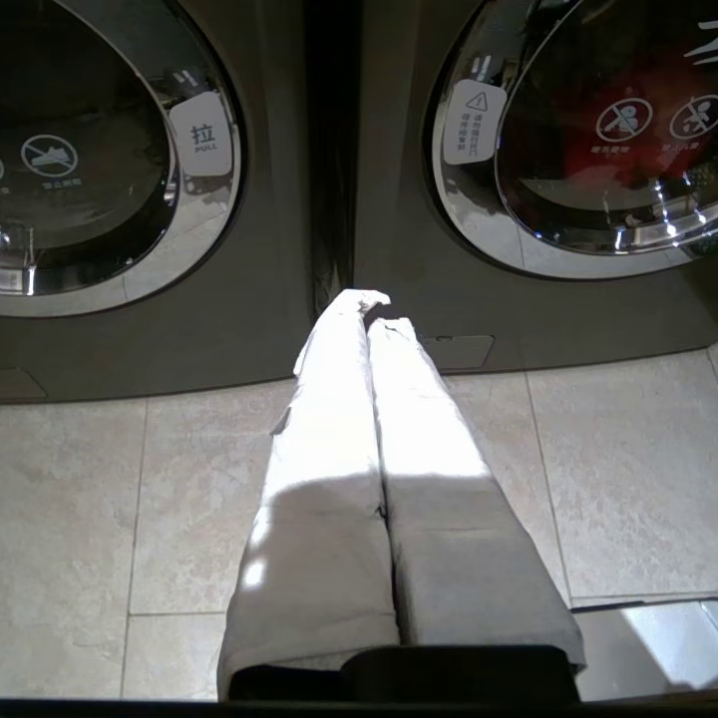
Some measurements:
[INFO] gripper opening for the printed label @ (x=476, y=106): 56 millimetres
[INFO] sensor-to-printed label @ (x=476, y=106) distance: 636 millimetres
